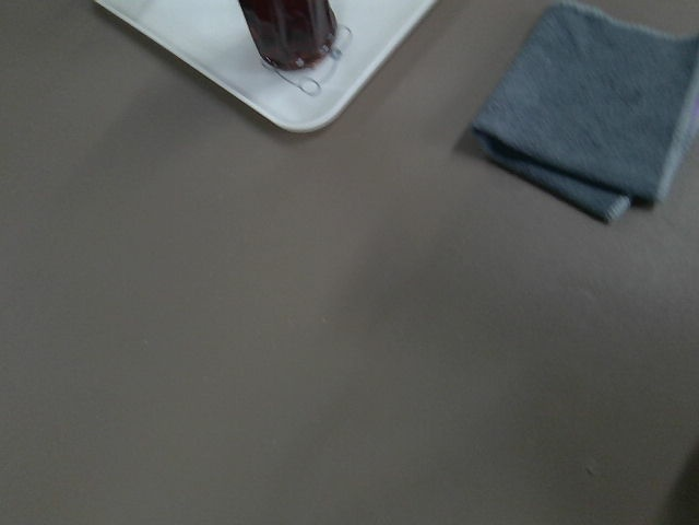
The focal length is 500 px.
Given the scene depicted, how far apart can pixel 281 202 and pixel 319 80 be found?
99mm

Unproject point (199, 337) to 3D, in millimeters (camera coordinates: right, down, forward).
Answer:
(-104, 52, 346)

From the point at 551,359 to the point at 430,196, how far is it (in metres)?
0.129

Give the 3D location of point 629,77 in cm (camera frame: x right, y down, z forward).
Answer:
(17.8, -11.7, 32.2)

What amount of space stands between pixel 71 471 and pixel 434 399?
24.3 cm

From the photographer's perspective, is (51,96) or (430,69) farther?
(51,96)

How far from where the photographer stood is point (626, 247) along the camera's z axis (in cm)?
30.3

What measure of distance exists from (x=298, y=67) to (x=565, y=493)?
0.331 meters

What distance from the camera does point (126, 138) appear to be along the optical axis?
41.0 cm

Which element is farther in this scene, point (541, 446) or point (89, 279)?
point (89, 279)

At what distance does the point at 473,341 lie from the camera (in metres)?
0.310

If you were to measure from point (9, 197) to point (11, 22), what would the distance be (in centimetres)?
19.7

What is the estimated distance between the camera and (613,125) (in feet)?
1.034

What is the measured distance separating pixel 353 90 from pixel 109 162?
203 mm

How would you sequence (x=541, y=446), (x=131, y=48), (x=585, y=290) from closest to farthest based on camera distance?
(x=541, y=446) < (x=585, y=290) < (x=131, y=48)

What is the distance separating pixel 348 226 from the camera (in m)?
0.349

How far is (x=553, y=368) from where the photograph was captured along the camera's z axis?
0.952ft

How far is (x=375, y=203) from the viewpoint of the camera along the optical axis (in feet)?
1.150

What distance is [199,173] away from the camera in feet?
1.264

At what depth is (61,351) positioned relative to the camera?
0.363 meters

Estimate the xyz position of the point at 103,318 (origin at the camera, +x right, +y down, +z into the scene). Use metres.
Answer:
(-0.179, 0.042, 0.365)

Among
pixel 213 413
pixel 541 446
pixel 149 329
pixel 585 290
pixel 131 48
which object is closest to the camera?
pixel 541 446

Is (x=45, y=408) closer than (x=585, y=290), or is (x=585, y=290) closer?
(x=585, y=290)
